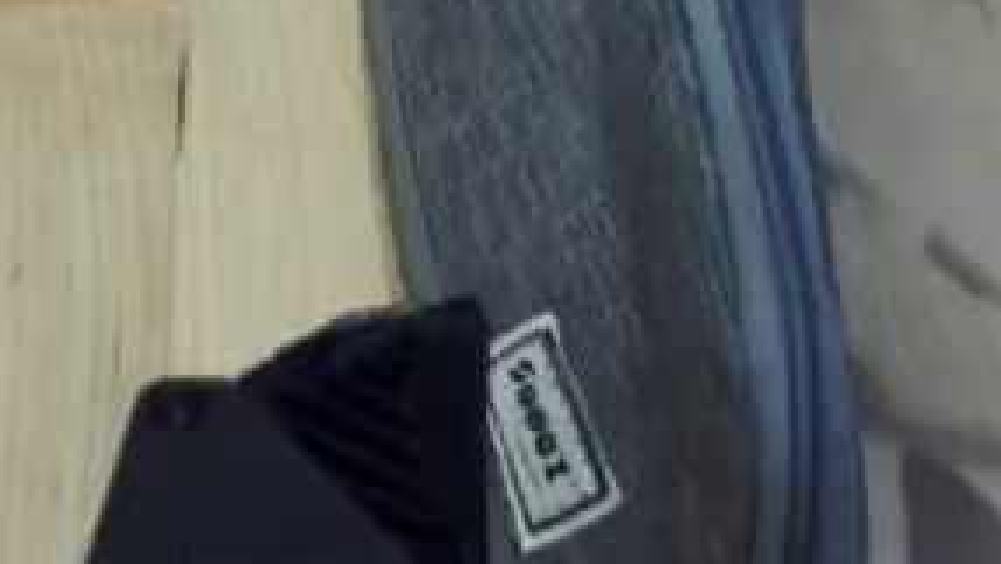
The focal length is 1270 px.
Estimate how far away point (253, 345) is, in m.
0.274
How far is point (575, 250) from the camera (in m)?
0.220
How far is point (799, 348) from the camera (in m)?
0.178
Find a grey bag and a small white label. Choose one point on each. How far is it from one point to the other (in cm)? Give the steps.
Grey bag: pixel (586, 47), depth ≈ 22.5 cm
Small white label: pixel (561, 488), depth ≈ 21.4 cm
Gap in the image plane ≈ 7.6 cm
Depth gap = 22.5 − 21.4 = 1.1 cm
Distance = √(gap in the image plane² + depth gap²) = √(7.6² + 1.1²) = 7.7 cm
